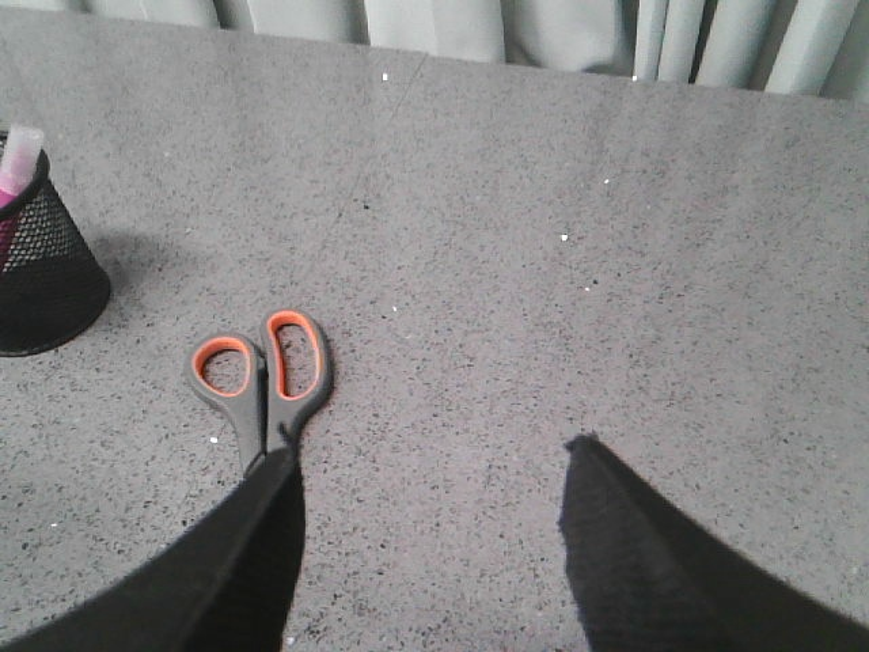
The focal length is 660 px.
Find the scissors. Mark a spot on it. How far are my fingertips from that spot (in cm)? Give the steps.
Where the fingertips would meet: pixel (443, 492), depth ≈ 11.7 cm
Scissors: pixel (266, 417), depth ≈ 35.3 cm
Forward = object depth - fingertip depth = 35.3 - 11.7 = 23.6 cm
Right of the fingertips ≈ -9.2 cm
Down from the fingertips ≈ 2.4 cm
Distance = √(forward² + right² + down²) = √(23.6² + (-9.2)² + 2.4²) = 25.4 cm
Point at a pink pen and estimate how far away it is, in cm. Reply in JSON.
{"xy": [22, 148], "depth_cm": 35.9}
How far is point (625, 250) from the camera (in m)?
0.437
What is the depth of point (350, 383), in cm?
37.2
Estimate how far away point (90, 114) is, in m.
0.557
